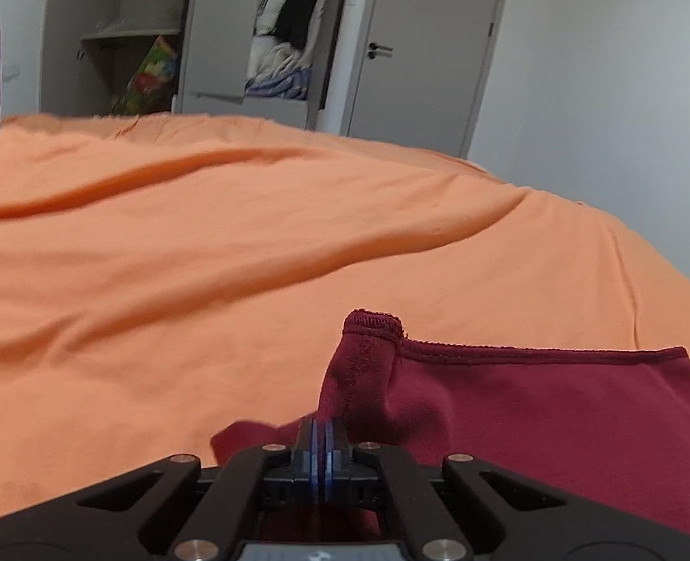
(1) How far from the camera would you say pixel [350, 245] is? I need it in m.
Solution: approximately 0.35 m
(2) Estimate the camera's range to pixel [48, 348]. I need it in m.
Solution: approximately 0.19 m
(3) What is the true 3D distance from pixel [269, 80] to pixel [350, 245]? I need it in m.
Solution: approximately 2.50 m
